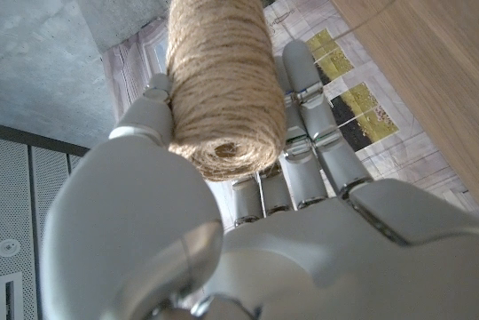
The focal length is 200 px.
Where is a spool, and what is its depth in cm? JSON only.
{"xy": [219, 84], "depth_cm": 8.6}
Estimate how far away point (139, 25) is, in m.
0.889
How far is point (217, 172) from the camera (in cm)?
10.6
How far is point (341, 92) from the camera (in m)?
0.537
